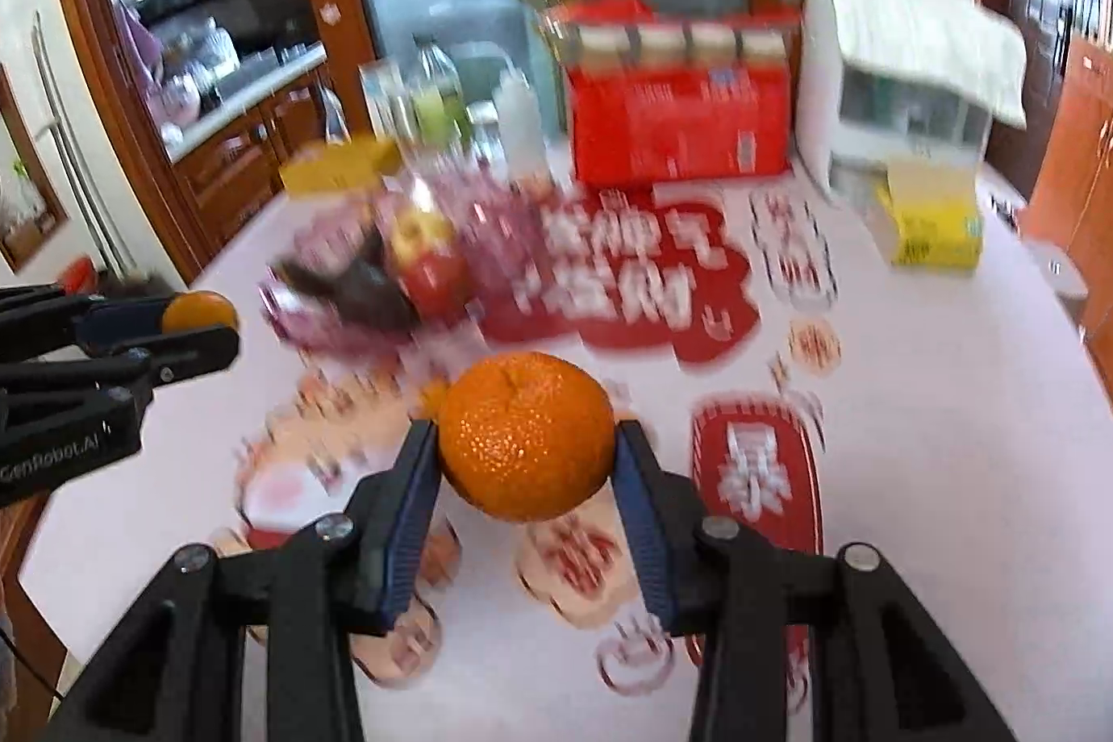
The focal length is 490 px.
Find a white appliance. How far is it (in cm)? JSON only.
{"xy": [906, 70], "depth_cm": 35.8}
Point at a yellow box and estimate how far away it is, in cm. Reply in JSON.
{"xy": [355, 164], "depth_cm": 66.6}
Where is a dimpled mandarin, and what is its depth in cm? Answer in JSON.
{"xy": [525, 423], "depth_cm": 10.5}
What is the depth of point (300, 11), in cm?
175.5
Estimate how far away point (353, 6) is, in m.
0.659
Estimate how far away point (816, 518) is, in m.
0.272
